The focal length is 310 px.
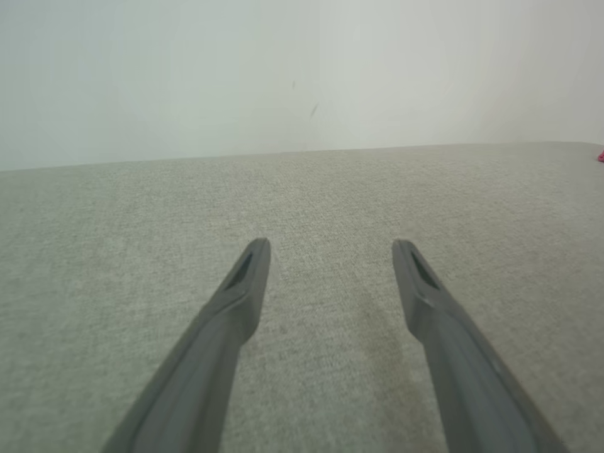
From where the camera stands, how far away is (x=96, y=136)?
1.310ft

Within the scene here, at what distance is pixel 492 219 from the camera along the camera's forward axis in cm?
18.4

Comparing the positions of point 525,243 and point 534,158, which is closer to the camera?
point 525,243

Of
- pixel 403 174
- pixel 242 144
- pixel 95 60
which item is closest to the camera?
pixel 403 174

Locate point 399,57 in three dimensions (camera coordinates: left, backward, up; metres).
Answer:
(-0.150, -0.470, 0.261)

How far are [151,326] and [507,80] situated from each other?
69.8cm

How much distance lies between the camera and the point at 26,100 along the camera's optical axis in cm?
35.9

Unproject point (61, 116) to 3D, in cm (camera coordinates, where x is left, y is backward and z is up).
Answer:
(28.9, -37.8, 13.3)

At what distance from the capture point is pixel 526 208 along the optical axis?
0.663 feet

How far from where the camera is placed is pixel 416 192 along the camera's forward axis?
0.21 meters

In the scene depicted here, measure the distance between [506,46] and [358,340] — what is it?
0.64 metres

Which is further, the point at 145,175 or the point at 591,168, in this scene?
the point at 591,168

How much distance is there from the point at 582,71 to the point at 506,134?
21.2cm

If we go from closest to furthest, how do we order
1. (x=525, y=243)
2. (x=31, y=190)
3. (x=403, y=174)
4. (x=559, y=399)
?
(x=559, y=399) → (x=525, y=243) → (x=31, y=190) → (x=403, y=174)

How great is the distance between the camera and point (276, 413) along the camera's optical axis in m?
0.09

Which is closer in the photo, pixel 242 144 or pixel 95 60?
pixel 95 60

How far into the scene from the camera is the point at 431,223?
17.6 centimetres

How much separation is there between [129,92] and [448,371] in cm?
45.1

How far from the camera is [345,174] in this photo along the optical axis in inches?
9.41

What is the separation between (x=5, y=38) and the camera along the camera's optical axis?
32.7cm

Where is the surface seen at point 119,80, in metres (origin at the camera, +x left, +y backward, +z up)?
(0.219, -0.379, 0.176)

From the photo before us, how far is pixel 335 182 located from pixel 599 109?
85.6 centimetres

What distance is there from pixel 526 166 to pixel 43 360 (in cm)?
37.2
